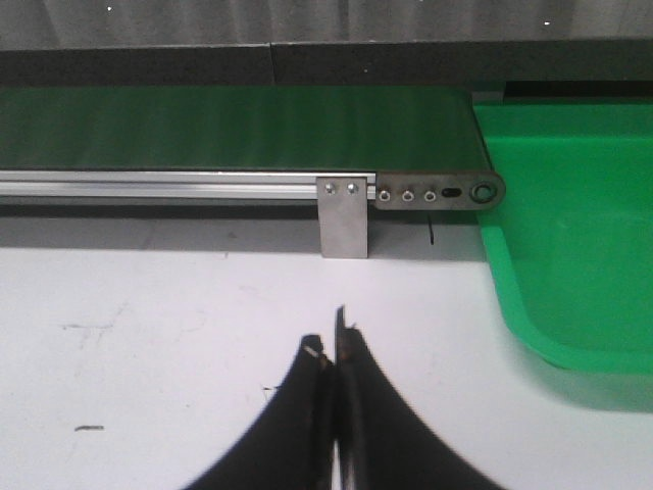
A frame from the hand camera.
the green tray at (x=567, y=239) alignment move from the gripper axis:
right 173mm / down 62mm
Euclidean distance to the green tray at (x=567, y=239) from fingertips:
307mm
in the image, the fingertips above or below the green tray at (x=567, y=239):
below
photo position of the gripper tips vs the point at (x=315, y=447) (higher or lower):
higher
